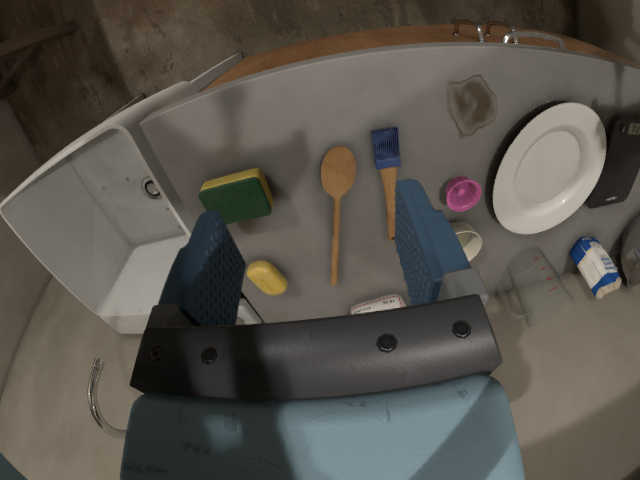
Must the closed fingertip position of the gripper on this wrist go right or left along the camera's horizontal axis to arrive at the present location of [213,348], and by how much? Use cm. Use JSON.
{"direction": "left", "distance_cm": 2.3}

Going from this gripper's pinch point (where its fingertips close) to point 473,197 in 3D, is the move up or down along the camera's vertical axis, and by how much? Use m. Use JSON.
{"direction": "up", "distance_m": 0.060}

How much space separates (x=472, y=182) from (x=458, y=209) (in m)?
0.051

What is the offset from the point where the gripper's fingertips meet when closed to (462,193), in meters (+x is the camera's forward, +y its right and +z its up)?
(0.269, 0.222, 0.065)

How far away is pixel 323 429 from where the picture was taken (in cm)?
4.8

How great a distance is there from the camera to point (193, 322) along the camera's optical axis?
0.299 ft

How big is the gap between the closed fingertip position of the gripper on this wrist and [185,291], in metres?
0.063

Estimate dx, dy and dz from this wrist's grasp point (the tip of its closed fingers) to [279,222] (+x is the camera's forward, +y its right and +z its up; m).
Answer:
(0.328, -0.061, 0.022)

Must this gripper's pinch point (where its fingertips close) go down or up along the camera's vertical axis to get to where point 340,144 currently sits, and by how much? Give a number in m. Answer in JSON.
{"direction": "up", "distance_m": 0.120}

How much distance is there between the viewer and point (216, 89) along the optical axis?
0.310 meters

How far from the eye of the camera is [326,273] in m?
0.553

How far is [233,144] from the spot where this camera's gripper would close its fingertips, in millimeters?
281

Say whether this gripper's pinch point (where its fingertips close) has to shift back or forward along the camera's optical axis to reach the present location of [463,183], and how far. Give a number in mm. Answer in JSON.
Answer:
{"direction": "forward", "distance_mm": 277}

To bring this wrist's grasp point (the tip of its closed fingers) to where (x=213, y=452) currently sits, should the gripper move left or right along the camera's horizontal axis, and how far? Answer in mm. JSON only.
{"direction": "left", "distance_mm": 19}

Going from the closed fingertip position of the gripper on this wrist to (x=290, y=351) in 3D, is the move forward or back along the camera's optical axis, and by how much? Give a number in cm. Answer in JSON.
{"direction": "back", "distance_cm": 6.9}

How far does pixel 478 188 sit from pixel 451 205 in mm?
51

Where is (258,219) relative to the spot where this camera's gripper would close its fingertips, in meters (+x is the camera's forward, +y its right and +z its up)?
(0.322, -0.095, 0.027)

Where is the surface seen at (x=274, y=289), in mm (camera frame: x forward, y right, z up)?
(536, -86, -94)

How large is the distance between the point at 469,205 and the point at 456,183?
0.178 ft

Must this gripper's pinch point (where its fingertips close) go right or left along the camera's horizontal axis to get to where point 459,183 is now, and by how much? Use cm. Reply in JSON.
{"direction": "right", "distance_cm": 20.7}
